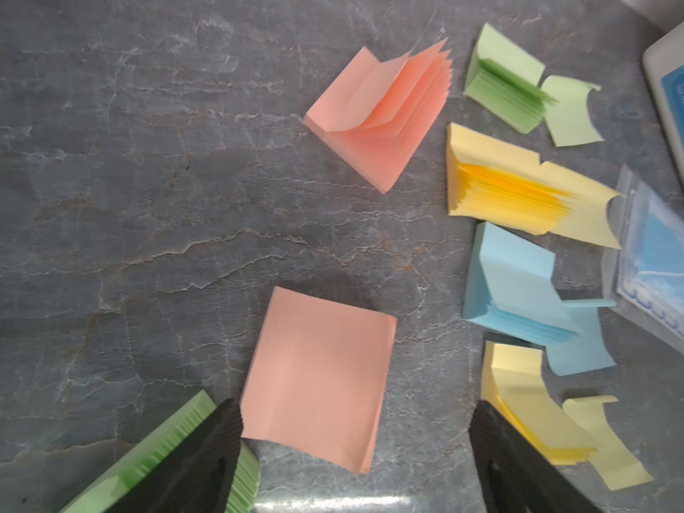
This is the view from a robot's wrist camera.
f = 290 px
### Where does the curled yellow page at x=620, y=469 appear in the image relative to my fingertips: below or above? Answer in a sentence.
In the image, the curled yellow page at x=620, y=469 is below the fingertips.

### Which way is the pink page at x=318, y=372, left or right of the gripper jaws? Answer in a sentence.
Horizontally, the pink page at x=318, y=372 is offset from the gripper to the left.

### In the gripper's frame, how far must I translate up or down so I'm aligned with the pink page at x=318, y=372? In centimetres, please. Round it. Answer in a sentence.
In the gripper's frame, the vertical correction needed to align with the pink page at x=318, y=372 is 4 cm down.

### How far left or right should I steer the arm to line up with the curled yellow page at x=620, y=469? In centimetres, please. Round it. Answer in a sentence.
Relative to the jaws, the side-to-side position of the curled yellow page at x=620, y=469 is 22 cm right.

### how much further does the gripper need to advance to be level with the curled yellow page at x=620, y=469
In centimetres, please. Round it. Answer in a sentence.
Projected onto the approach axis, the distance from the fingertips to the curled yellow page at x=620, y=469 comes to 7 cm.

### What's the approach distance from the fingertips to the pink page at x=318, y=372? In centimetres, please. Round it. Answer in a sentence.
Along the tool axis, the pink page at x=318, y=372 sits beyond the tool tip by 5 cm.

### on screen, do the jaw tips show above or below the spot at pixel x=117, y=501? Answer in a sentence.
In the picture, the jaw tips are above the spot at pixel x=117, y=501.

